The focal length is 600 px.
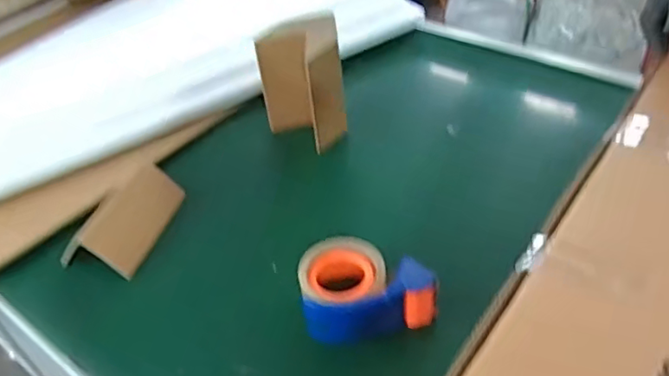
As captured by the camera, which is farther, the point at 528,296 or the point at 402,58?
the point at 402,58

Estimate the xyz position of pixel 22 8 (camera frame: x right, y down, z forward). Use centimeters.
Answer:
(-62.0, -35.7, 119.5)

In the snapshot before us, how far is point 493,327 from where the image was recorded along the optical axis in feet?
1.441

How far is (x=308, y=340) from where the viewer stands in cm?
62.4

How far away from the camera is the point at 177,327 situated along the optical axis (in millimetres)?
746

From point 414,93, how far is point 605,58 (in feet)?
3.481

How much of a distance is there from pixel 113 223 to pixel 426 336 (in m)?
0.394

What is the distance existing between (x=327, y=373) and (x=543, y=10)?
63.44 inches

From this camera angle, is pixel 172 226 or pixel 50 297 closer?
pixel 50 297

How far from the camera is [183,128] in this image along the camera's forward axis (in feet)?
2.928

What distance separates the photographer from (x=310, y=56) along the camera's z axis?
0.758m

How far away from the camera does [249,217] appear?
2.743 feet

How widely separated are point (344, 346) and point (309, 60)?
356 mm

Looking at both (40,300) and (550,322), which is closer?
(550,322)

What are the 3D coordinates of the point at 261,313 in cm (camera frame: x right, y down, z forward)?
(-7.9, 13.5, 64.2)

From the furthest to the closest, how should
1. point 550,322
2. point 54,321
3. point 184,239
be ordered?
point 184,239 → point 54,321 → point 550,322

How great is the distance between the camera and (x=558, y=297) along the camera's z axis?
1.463 ft

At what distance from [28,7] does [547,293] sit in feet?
3.764

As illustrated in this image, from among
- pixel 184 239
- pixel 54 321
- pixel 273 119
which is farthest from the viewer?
pixel 273 119

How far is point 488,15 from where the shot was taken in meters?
1.933

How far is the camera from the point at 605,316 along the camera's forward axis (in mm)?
428

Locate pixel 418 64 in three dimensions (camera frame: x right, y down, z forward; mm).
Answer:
(141, -208, 1025)

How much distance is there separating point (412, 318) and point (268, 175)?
1.119ft
